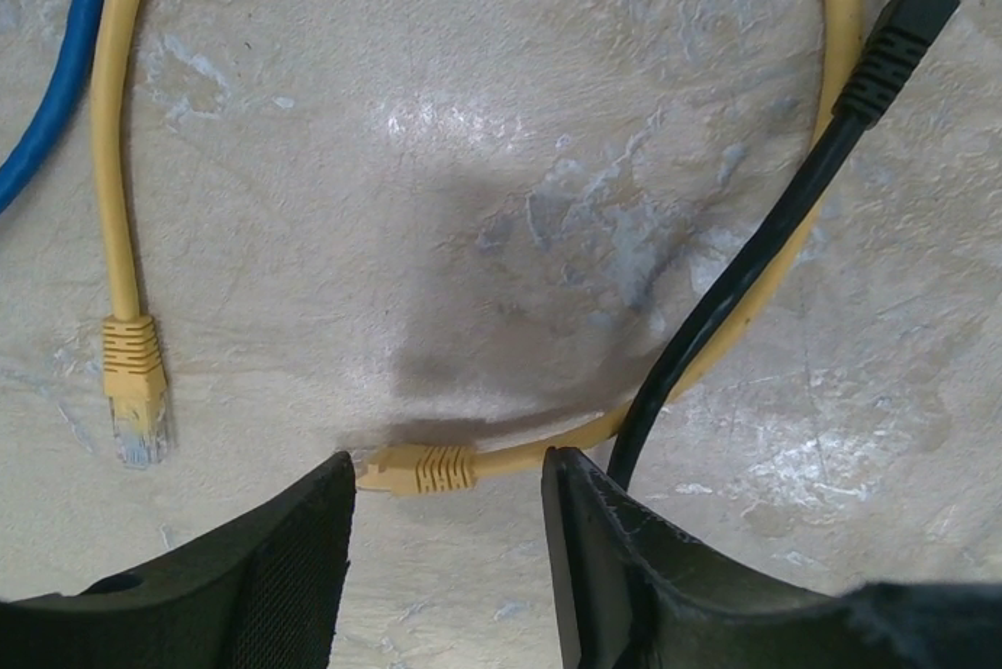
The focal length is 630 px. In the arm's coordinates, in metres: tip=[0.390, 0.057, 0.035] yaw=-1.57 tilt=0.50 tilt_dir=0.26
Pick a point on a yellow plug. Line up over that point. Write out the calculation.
Yellow plug: at (135, 378)
Spot straight below the gripper: (473, 415)
Error right in the picture: about -0.091 m
Error up in the picture: about 0.009 m
Picture right, in the arm's axes = (cos(yaw), sin(yaw)) = (cos(-1.57), sin(-1.57)) = (0.001, -1.000)
Picture up, in the arm's axes = (-sin(yaw), cos(yaw)) = (1.000, 0.001)
Move = error right * picture right + error up * picture up = -0.091 * (0.001, -1.000) + 0.009 * (1.000, 0.001) = (0.009, 0.091) m
Goal = tip + move = (0.390, 0.057) + (0.009, 0.091) = (0.399, 0.148) m
Length of the move = sqrt(0.009^2 + 0.091^2) = 0.091 m
Lined up before moving (within 0.02 m)? 0.091 >= 0.02, so no
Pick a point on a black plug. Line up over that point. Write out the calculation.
Black plug: at (864, 100)
Spot straight below the gripper: (473, 415)
Error right in the picture: about 0.079 m
Error up in the picture: about 0.080 m
Picture right, in the arm's axes = (cos(yaw), sin(yaw)) = (cos(-1.57), sin(-1.57)) = (0.001, -1.000)
Picture up, in the arm's axes = (-sin(yaw), cos(yaw)) = (1.000, 0.001)
Move = error right * picture right + error up * picture up = 0.079 * (0.001, -1.000) + 0.080 * (1.000, 0.001) = (0.080, -0.079) m
Goal = tip + move = (0.390, 0.057) + (0.080, -0.079) = (0.470, -0.022) m
Length of the move = sqrt(0.080^2 + (-0.079)^2) = 0.112 m
Lined up before moving (within 0.02 m)? 0.112 >= 0.02, so no
